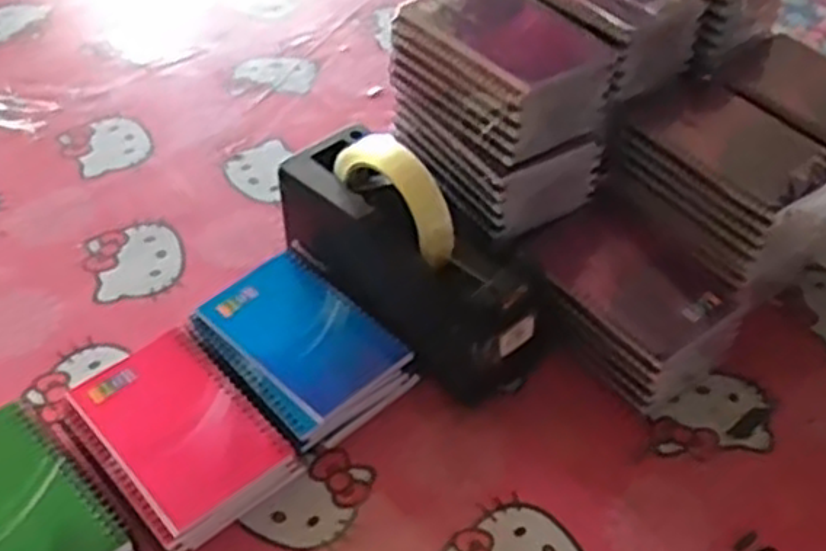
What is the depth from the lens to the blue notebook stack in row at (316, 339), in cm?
61.1
